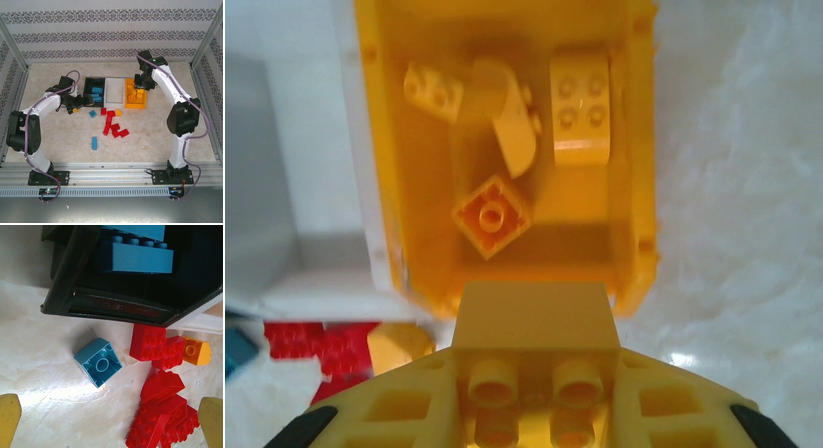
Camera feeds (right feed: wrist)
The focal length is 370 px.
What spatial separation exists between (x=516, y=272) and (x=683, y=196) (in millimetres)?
114

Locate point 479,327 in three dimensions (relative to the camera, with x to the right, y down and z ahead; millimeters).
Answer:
(-9, 21, 78)

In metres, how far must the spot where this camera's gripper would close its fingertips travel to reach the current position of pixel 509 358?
0.022

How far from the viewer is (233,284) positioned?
0.212m

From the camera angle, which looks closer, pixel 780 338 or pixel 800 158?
pixel 800 158

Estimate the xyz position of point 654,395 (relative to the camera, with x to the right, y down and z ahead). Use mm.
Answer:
(25, 32, 70)

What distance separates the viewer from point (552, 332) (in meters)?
0.076

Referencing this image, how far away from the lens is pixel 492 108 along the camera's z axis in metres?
0.184

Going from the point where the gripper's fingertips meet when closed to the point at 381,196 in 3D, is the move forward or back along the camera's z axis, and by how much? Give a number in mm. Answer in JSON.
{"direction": "forward", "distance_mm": 74}

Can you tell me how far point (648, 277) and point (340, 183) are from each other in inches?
8.18

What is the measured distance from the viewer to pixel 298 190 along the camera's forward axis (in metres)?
0.255

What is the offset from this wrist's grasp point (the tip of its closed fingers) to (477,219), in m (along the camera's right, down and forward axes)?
(-0.026, -0.040, 0.108)

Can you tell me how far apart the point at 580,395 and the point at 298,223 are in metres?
0.257

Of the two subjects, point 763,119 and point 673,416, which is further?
point 763,119

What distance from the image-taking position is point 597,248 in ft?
0.779

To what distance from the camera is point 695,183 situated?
22.4 cm

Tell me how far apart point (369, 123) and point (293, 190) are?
135 millimetres

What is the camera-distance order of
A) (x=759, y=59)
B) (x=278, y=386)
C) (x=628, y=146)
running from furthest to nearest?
1. (x=278, y=386)
2. (x=759, y=59)
3. (x=628, y=146)

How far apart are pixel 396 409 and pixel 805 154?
250 mm

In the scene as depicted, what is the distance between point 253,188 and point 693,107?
27.4 cm

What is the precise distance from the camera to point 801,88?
20.6 cm

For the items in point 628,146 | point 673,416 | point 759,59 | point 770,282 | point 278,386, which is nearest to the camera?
point 673,416

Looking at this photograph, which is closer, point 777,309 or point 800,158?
point 800,158

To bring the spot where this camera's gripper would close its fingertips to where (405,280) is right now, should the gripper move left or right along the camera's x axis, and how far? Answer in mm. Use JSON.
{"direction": "left", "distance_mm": 57}

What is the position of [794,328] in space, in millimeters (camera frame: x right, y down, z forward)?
(175, 65, 235)

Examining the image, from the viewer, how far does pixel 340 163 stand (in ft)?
0.813

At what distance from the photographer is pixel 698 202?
8.90 inches
